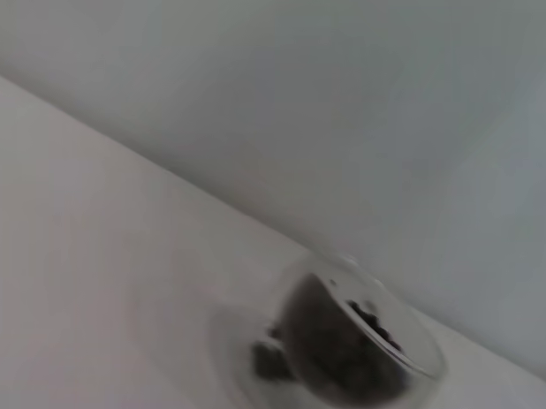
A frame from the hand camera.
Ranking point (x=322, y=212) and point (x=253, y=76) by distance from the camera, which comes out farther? point (x=322, y=212)
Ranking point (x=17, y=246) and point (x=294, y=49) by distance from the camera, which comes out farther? point (x=294, y=49)
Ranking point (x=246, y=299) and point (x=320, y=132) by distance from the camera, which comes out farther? point (x=320, y=132)
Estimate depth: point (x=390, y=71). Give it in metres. 0.460
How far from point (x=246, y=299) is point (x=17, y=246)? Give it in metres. 0.167
